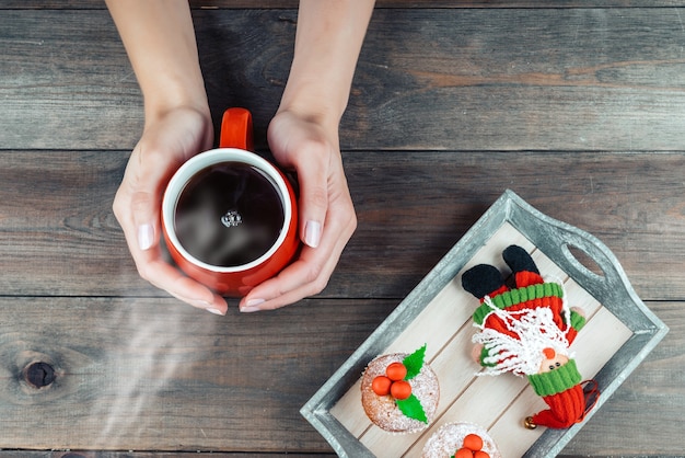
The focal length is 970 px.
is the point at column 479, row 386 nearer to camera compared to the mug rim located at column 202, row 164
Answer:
no
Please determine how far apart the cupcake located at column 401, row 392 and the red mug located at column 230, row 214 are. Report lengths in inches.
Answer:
About 7.1 inches, straight-line.
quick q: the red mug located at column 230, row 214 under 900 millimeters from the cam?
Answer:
yes
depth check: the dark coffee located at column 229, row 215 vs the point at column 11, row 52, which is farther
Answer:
The farther one is the point at column 11, row 52.
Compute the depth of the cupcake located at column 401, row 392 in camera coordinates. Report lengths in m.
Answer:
Depth: 0.676 meters.
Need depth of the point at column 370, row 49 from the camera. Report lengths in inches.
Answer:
It's roughly 31.5 inches from the lens.
